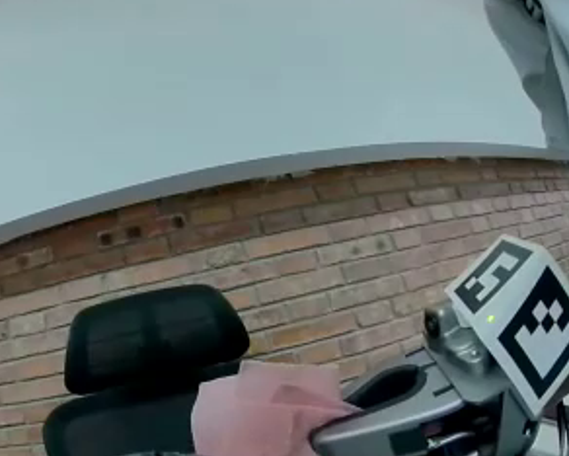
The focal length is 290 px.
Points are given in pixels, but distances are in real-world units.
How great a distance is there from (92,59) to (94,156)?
0.34 m

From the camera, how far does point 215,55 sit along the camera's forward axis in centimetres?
78.6

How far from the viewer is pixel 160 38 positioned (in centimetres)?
76.6

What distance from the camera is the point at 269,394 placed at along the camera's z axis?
0.18 m

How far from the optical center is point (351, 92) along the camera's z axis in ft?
2.88

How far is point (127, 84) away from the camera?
2.243 ft

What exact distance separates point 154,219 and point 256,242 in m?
0.27

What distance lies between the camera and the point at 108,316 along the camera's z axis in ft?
1.54

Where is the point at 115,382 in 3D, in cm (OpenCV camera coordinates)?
(-30.3, 29.0, 43.7)

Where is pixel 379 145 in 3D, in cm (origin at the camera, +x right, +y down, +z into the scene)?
(25.4, -22.0, 85.2)

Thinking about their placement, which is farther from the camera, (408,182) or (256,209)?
(408,182)

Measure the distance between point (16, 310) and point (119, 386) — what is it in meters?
0.40

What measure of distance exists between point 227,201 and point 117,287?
37.1cm

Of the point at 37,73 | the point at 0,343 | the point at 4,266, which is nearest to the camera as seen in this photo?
the point at 0,343

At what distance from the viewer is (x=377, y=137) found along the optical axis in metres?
0.85

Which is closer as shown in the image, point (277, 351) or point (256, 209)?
point (277, 351)

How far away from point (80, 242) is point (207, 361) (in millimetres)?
464

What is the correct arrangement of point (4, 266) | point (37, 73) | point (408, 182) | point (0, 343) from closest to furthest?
point (0, 343)
point (4, 266)
point (37, 73)
point (408, 182)

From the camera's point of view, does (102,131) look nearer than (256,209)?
Yes

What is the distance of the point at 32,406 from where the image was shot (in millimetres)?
451

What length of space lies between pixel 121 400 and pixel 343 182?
84.0cm

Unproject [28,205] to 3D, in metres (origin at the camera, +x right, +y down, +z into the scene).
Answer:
(-0.558, -0.088, 0.510)

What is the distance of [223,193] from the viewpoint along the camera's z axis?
32.06 inches
